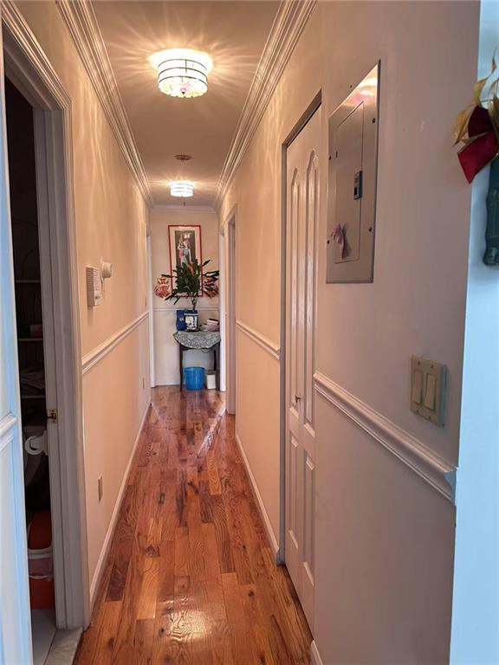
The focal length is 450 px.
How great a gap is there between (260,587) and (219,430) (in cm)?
228

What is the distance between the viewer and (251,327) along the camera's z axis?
123 inches

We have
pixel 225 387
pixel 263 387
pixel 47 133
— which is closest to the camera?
pixel 47 133

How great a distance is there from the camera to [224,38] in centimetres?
187

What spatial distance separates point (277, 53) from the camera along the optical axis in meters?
1.95

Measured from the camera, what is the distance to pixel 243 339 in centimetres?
358

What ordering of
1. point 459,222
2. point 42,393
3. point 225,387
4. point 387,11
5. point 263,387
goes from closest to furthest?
point 459,222, point 387,11, point 42,393, point 263,387, point 225,387

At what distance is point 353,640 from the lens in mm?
1244

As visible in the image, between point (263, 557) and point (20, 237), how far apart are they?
7.18 ft

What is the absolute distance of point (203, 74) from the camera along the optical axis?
2.08 meters

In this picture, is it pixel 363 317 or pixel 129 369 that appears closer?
pixel 363 317

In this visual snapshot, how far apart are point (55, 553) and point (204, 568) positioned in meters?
0.77

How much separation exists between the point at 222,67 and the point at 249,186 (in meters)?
1.03

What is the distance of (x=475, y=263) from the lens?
2.33 ft

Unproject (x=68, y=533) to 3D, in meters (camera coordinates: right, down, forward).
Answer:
(-0.73, 0.81, 1.80)

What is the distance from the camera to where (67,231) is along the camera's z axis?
170cm

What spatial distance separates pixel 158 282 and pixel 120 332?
3.03m

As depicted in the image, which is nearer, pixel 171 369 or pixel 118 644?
pixel 118 644

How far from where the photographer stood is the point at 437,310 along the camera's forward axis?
0.80 meters

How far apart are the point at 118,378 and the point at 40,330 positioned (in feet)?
2.57

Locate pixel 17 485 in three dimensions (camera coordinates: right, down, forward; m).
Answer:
(-0.57, 0.37, 1.10)

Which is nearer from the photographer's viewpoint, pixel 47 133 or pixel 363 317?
pixel 363 317

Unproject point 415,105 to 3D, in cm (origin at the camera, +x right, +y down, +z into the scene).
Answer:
(32, -44, 87)
